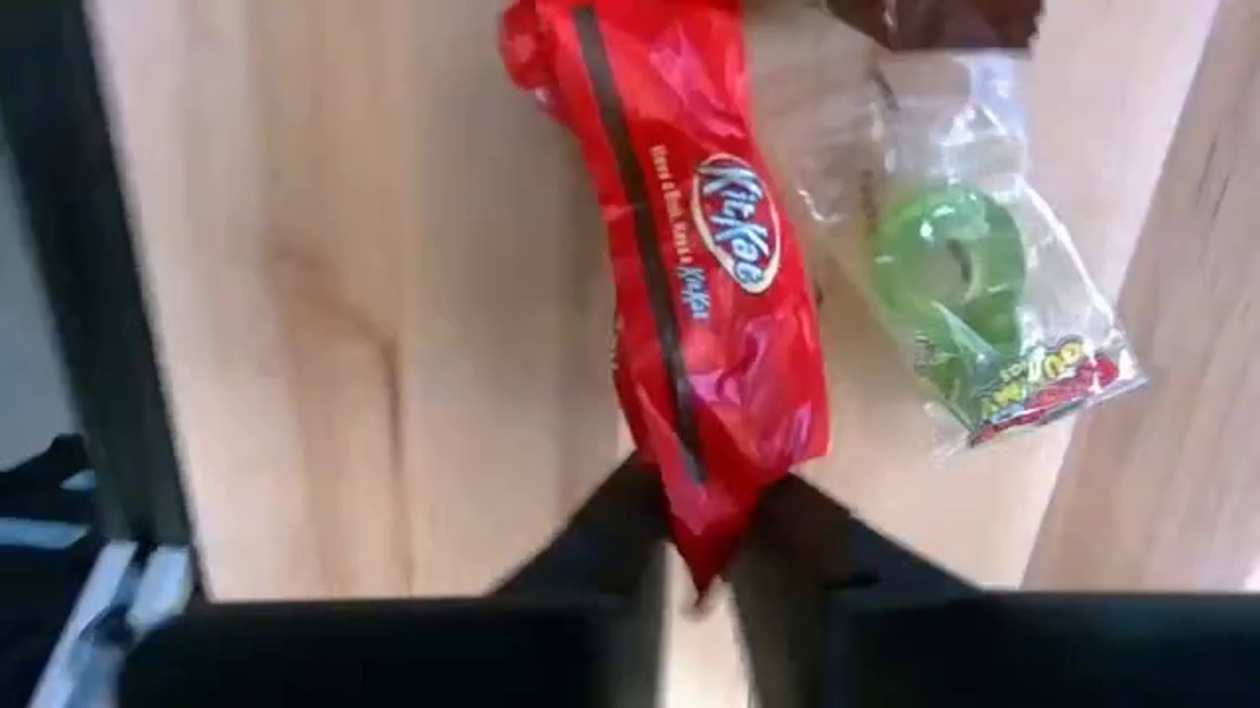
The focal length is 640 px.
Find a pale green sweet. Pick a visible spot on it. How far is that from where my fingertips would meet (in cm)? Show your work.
Where the fingertips would meet: pixel (704, 464), depth ~ 10.9 cm
Pale green sweet: pixel (947, 244), depth ~ 11.2 cm
Forward = object depth - fingertip depth = 11.2 - 10.9 = 0.3 cm
Right of the fingertips ~ 4.3 cm
Down from the fingertips ~ -3.8 cm
Distance = sqrt(forward**2 + right**2 + down**2) = sqrt(0.3**2 + 4.3**2 + (-3.8)**2) = 5.7 cm
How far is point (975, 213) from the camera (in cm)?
11.0
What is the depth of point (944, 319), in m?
0.11
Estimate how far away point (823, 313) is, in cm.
12.2
